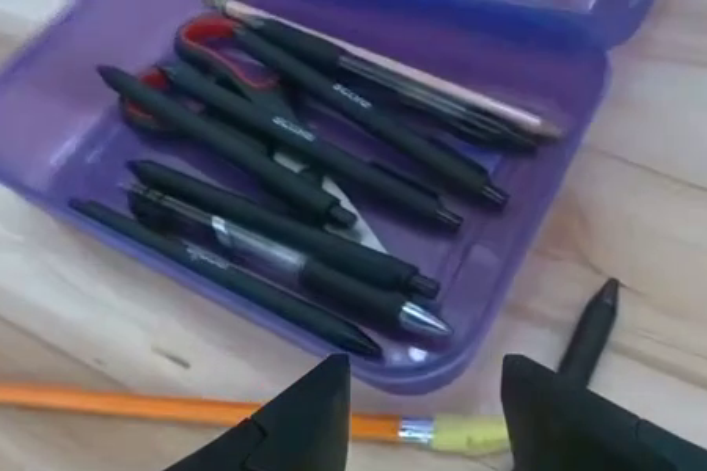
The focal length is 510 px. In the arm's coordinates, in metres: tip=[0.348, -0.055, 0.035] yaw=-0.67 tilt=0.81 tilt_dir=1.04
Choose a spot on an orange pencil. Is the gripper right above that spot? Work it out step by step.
Orange pencil: at (462, 434)
Going straight down, the gripper lands at: (439, 416)
Error right in the image ≈ 0.007 m
Error up in the image ≈ -0.005 m
Image right, in the arm's axes = (cos(yaw), sin(yaw)) = (cos(-0.67), sin(-0.67)) = (0.784, -0.621)
Image up, in the arm's axes = (-sin(yaw), cos(yaw)) = (0.621, 0.784)
Move = error right × image right + error up × image up = 0.007 × (0.784, -0.621) + (-0.005) × (0.621, 0.784) = (0.002, -0.008) m
Goal = tip + move = (0.348, -0.055) + (0.002, -0.008) = (0.350, -0.063) m
Length of the move = √(0.002² + (-0.008)²) = 0.008 m
Lined up (within 0.02 m)? 0.008 < 0.02, so yes
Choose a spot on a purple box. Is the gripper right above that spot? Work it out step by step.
Purple box: at (40, 134)
Going straight down, the gripper lands at: (439, 416)
Error right in the image ≈ -0.163 m
Error up in the image ≈ 0.121 m
Image right, in the arm's axes = (cos(yaw), sin(yaw)) = (cos(-0.67), sin(-0.67)) = (0.784, -0.621)
Image up, in the arm's axes = (-sin(yaw), cos(yaw)) = (0.621, 0.784)
Move = error right × image right + error up × image up = -0.163 × (0.784, -0.621) + 0.121 × (0.621, 0.784) = (-0.053, 0.196) m
Goal = tip + move = (0.348, -0.055) + (-0.053, 0.196) = (0.295, 0.141) m
Length of the move = √((-0.053)² + 0.196²) = 0.203 m
Lined up (within 0.02 m)? 0.203 ≥ 0.02, so no
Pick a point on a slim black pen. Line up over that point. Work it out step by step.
Slim black pen: at (468, 179)
Going straight down, the gripper lands at: (439, 416)
Error right in the image ≈ 0.015 m
Error up in the image ≈ 0.083 m
Image right, in the arm's axes = (cos(yaw), sin(yaw)) = (cos(-0.67), sin(-0.67)) = (0.784, -0.621)
Image up, in the arm's axes = (-sin(yaw), cos(yaw)) = (0.621, 0.784)
Move = error right × image right + error up × image up = 0.015 × (0.784, -0.621) + 0.083 × (0.621, 0.784) = (0.063, 0.056) m
Goal = tip + move = (0.348, -0.055) + (0.063, 0.056) = (0.411, 0.001) m
Length of the move = √(0.063² + 0.056²) = 0.084 m
Lined up already (within 0.02 m)? 0.084 ≥ 0.02, so no
